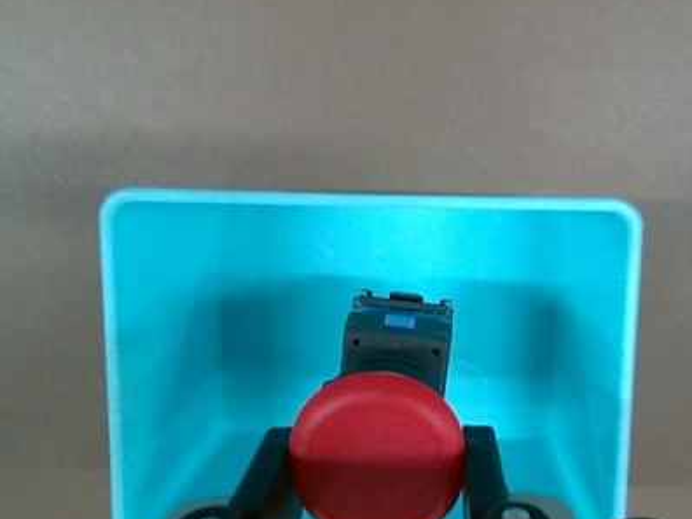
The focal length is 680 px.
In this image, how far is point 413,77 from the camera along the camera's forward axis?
24.3 centimetres

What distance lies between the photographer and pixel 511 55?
0.777 feet

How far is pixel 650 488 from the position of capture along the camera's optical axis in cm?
26.3

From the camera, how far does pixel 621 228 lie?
17.8 cm

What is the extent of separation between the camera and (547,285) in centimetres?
25.3

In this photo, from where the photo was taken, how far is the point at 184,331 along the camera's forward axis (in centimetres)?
24.4

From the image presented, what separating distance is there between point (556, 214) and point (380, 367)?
10.1 centimetres

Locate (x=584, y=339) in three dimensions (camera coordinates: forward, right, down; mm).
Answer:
(218, 78, 27)

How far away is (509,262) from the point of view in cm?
25.5

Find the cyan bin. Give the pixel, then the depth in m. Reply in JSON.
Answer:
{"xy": [140, 360], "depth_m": 0.209}

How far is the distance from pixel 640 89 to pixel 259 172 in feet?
0.473

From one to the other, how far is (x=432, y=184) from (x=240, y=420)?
12.2 cm

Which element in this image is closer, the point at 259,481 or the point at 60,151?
the point at 259,481

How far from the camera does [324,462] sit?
15.4 centimetres

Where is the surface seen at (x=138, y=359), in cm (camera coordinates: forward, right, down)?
(20.8, -6.0, 2.9)

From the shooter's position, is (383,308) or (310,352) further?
(310,352)

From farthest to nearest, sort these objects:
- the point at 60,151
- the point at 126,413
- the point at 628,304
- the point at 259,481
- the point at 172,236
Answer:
the point at 60,151 → the point at 172,236 → the point at 126,413 → the point at 628,304 → the point at 259,481

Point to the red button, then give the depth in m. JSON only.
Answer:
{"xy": [378, 434], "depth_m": 0.152}

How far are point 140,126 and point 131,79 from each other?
0.058 feet
